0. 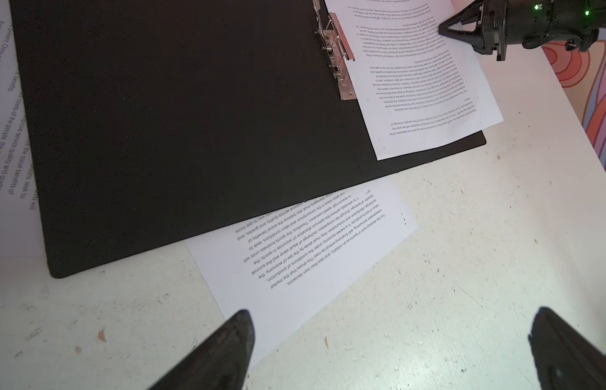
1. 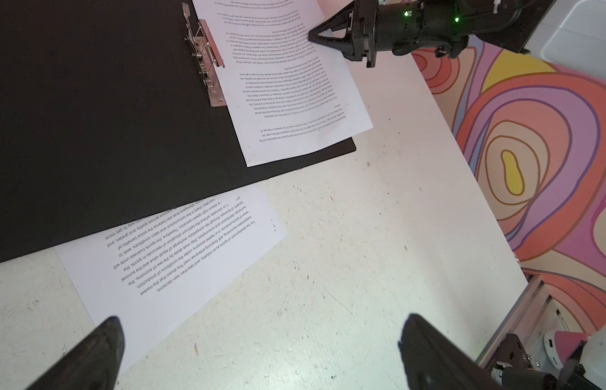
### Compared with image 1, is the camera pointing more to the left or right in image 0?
left

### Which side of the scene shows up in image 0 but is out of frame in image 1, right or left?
left

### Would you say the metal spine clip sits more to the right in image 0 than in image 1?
yes

